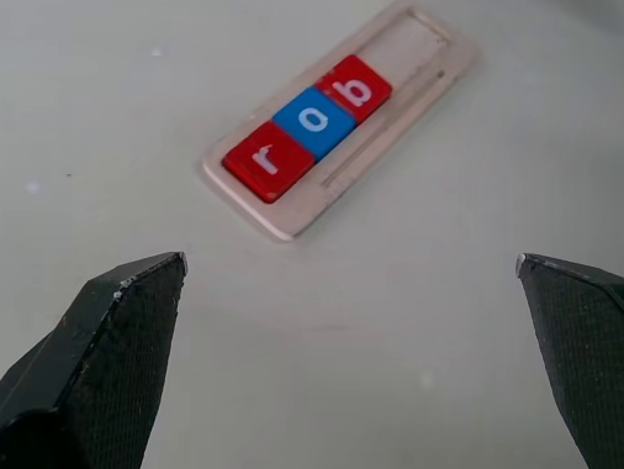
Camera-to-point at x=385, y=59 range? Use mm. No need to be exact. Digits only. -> 270
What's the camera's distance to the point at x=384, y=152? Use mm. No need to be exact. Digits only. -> 243
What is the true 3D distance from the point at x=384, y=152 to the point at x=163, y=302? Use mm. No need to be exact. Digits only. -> 175
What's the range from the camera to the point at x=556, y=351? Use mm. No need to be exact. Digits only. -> 87
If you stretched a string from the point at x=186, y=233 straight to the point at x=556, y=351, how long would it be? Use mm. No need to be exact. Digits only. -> 161
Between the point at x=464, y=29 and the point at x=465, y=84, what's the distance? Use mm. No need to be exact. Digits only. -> 44
